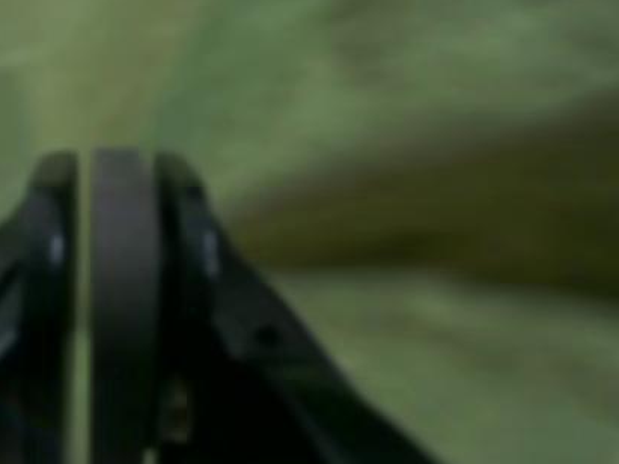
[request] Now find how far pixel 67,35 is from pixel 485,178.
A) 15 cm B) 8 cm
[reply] B)
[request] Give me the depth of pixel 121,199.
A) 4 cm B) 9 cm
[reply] B)
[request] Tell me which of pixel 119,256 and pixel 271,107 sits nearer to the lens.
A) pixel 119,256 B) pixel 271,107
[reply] A)
